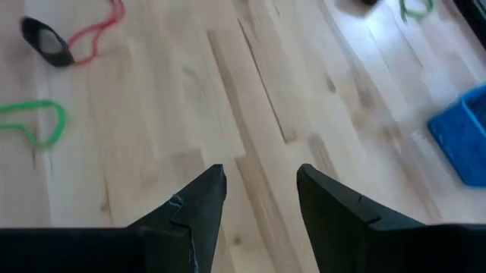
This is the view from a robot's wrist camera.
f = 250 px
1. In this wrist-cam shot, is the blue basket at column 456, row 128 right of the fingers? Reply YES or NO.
YES
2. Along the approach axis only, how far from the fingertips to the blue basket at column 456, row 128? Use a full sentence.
For the fingertips to be even with the blue basket at column 456, row 128, the arm must advance 15.5 centimeters.
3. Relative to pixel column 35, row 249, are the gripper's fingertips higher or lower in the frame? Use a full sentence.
In the frame, the gripper's fingertips appear higher than pixel column 35, row 249.
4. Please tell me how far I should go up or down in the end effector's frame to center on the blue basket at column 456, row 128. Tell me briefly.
It's 3.2 centimeters down.
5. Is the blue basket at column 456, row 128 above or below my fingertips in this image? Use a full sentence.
The blue basket at column 456, row 128 appears above the fingertips in the image.
